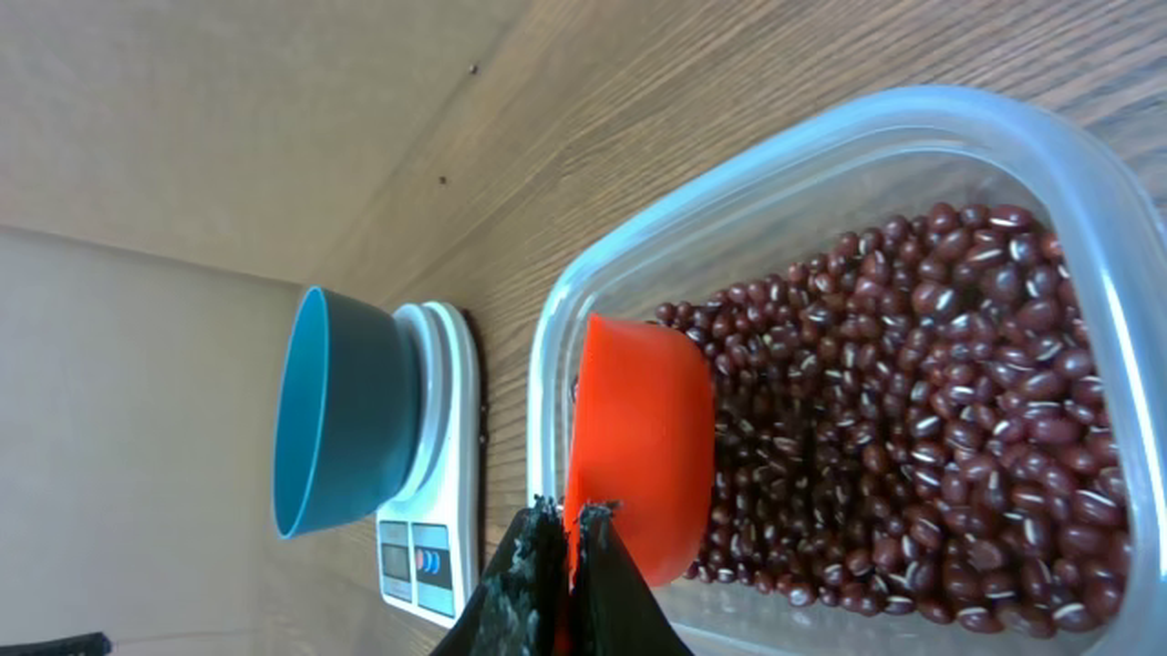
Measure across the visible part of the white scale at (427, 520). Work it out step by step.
Physical size ≈ 21.1 cm
Edges: (427, 303), (427, 618)
Apparent size = 618 − 303 = 315 px
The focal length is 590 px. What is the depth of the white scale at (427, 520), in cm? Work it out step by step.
Depth = focal length × physical size ÷ apparent size = 590 × 21.1 ÷ 315 = 39.5 cm
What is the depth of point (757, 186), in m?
0.137
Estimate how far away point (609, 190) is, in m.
0.312
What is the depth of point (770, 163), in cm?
13.1
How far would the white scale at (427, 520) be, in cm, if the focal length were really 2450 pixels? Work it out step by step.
Depth = focal length × physical size ÷ apparent size = 2450 × 21.1 ÷ 315 = 164.1 cm
